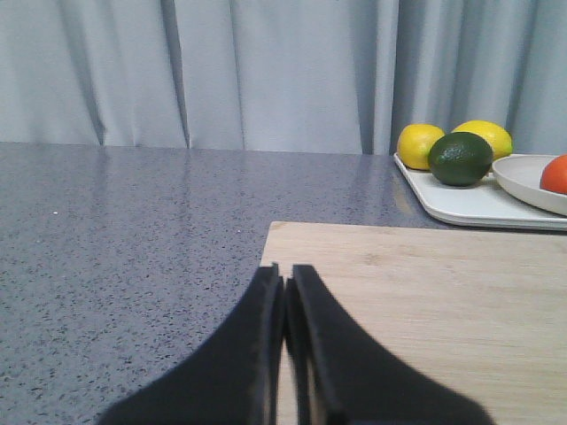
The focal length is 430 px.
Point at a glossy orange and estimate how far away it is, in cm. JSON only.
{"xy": [554, 176], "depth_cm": 44.0}
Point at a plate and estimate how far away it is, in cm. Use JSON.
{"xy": [528, 167], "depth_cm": 56.7}
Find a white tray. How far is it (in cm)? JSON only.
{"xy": [483, 205], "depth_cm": 47.2}
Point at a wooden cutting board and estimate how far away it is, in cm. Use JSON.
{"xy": [467, 305], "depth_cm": 27.1}
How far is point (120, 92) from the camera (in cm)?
66.8
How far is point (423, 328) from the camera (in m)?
0.249
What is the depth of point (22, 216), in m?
0.423
